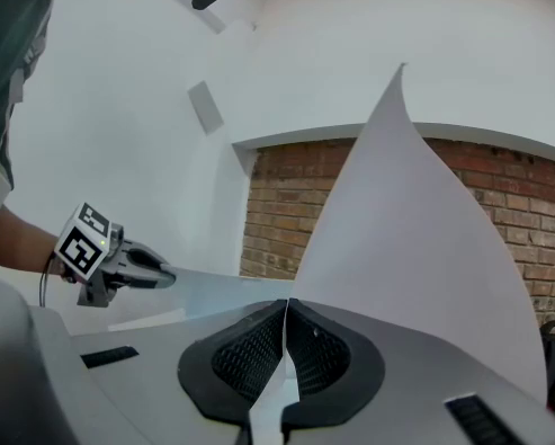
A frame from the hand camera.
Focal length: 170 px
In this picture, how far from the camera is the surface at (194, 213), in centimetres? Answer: It's roughly 76.7 centimetres from the lens.
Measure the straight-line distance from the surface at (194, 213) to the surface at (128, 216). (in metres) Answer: The distance is about 0.286 metres.
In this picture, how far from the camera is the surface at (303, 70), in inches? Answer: Around 22.3 inches.
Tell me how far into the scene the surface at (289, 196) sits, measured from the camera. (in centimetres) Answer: Around 74.1 centimetres.
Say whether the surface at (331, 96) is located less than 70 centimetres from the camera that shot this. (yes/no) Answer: yes
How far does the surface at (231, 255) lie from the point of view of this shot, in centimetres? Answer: It's about 84.2 centimetres away.
